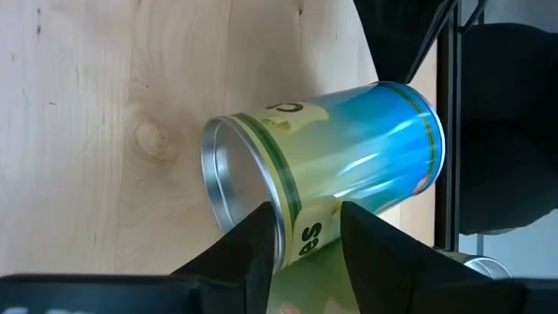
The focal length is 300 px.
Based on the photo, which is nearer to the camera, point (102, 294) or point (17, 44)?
point (102, 294)

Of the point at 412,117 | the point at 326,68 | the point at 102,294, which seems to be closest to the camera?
the point at 102,294

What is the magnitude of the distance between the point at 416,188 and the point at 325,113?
61mm

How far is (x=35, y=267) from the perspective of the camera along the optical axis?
11.4 centimetres

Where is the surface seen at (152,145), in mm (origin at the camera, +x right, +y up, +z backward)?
(-58, 5, -139)

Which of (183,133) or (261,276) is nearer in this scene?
(261,276)

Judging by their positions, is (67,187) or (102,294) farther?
(67,187)

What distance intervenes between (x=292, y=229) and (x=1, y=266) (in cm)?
10.8

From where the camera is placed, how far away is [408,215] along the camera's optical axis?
0.777 ft

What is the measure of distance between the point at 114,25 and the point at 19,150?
0.06 m

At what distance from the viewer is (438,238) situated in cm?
25.2

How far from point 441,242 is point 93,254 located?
0.25m

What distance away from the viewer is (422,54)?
0.497ft

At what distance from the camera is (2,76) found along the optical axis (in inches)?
4.41

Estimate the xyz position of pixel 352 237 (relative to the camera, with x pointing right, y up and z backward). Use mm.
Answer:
(22, -24, -90)

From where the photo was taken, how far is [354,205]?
0.10 meters

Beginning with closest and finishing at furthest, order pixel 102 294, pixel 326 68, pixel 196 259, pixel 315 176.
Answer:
pixel 102 294
pixel 196 259
pixel 315 176
pixel 326 68

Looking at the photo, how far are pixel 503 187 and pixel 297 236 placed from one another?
633mm

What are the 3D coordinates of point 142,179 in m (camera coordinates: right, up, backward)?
(-0.062, -0.010, -0.136)

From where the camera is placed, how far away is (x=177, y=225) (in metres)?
0.14

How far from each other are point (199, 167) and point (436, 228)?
0.21m

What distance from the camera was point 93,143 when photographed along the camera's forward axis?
0.13 m

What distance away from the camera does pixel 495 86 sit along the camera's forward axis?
58.1 centimetres
